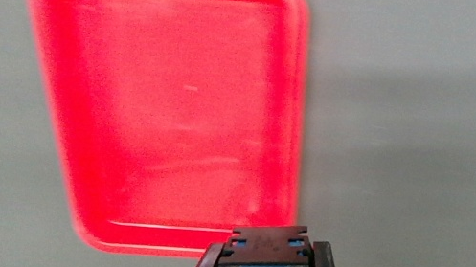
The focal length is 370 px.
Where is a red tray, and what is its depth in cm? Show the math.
Position in the image: (173, 70)
Edges: (51, 107), (301, 119)
Apparent size = √((301 - 51)² + (119 - 107)²) = 250 px
True size ≈ 27.3 cm
Depth = focal length × true size / apparent size = 370 × 27.3 / 250 = 40.4 cm
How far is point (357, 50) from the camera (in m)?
0.39
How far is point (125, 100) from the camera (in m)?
0.42
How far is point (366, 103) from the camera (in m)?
0.42
